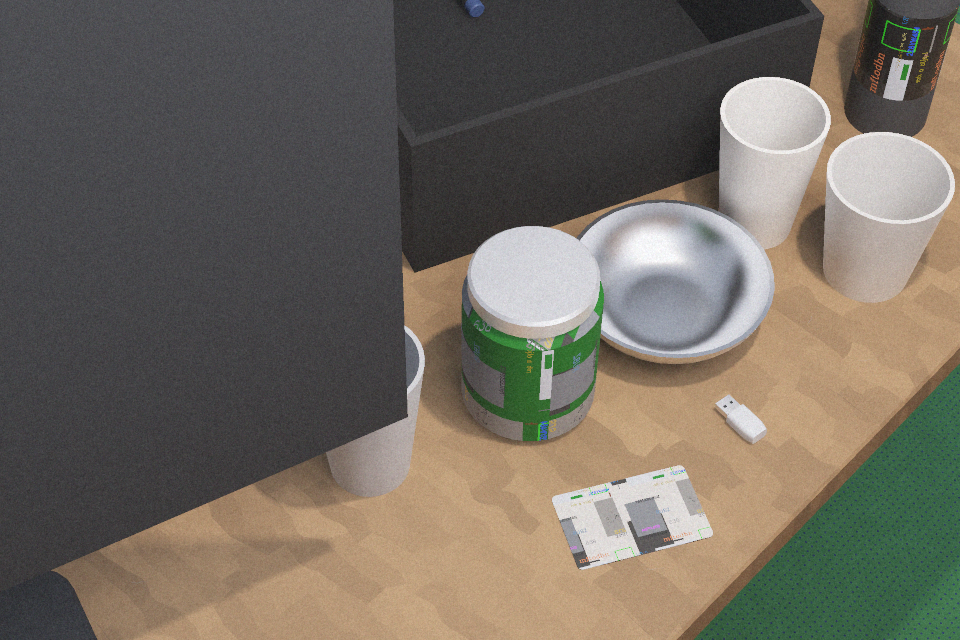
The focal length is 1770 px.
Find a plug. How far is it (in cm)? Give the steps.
Position in the image: (741, 419)
Edges: (722, 399), (761, 438)
Size in the image = sqrt((761 - 722)**2 + (438 - 399)**2) = 55 px
Real size ~ 3.6 cm
Depth = focal length * real size / size in the image = 1770 * 3.6 / 55 = 115.9 cm
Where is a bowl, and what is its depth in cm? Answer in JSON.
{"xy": [678, 280], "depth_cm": 118.5}
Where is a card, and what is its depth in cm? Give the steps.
Position in the image: (631, 517)
Edges: (565, 533), (697, 500)
Size in the image = sqrt((697 - 565)**2 + (533 - 500)**2) = 136 px
Real size ~ 8.4 cm
Depth = focal length * real size / size in the image = 1770 * 8.4 / 136 = 109.3 cm
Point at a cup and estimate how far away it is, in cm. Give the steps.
Position in the image: (764, 174)
Edges: (735, 220), (789, 80)
Size in the image = sqrt((789 - 735)**2 + (220 - 80)**2) = 150 px
Real size ~ 9.9 cm
Depth = focal length * real size / size in the image = 1770 * 9.9 / 150 = 116.8 cm
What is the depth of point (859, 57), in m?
1.25
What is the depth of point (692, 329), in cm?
115.9
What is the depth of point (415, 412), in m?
1.03
